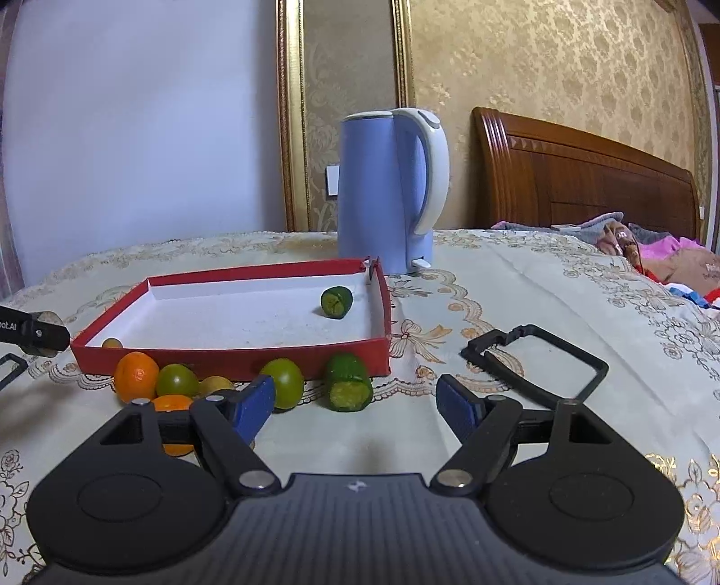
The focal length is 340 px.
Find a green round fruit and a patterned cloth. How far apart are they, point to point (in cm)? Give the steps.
Green round fruit: at (286, 374), depth ~ 22.5 cm
Patterned cloth: at (486, 281), depth ~ 43.5 cm
Offset across the image ~ 23.8 cm
Depth offset = 43.5 - 22.5 = 21.0 cm
Straight-line distance = sqrt(offset across the image**2 + depth offset**2) = sqrt(23.8**2 + 21.0**2) = 31.7 cm
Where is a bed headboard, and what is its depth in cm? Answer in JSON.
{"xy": [543, 173], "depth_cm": 100.6}
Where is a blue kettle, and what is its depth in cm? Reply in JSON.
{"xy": [393, 155], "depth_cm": 41.8}
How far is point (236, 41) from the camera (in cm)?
80.6
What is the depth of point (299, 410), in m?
0.229
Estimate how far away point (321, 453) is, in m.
0.191
